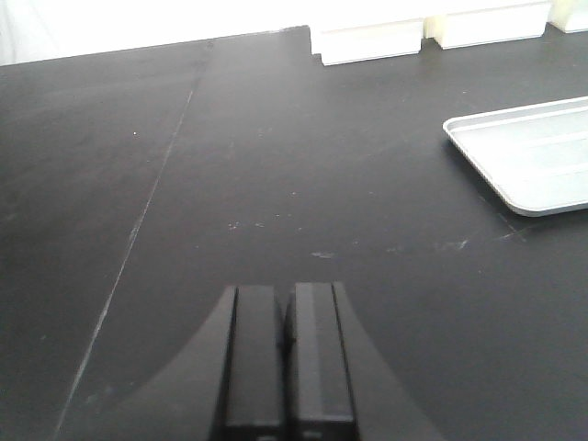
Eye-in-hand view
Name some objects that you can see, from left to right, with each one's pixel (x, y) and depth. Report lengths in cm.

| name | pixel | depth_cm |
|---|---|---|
| white plastic bin | [387, 39] | 58.7 |
| white plastic bin | [512, 20] | 57.2 |
| silver metal tray | [535, 157] | 37.1 |

